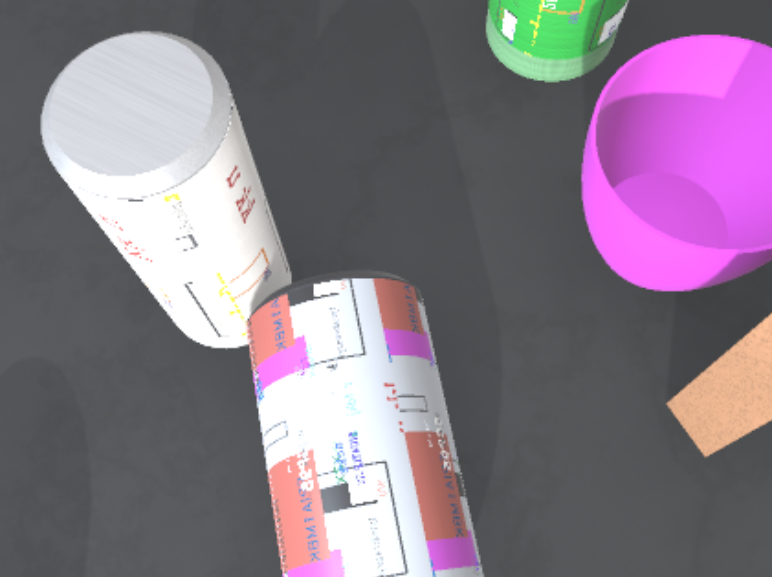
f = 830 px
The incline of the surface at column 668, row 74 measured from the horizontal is 84°.
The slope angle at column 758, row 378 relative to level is 90°.
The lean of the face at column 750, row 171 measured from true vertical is 17°.
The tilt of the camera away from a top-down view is 23°.
